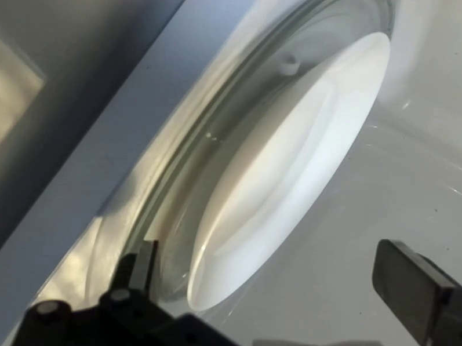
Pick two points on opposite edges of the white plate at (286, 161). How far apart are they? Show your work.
True size ≈ 15.8 cm
Opposite edges: (187, 299), (378, 32)
Size in the image = √((378 − 187)² + (299 − 32)²) = 328 px
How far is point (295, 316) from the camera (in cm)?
38.4
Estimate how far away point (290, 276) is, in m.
0.393
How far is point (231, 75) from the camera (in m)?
0.159
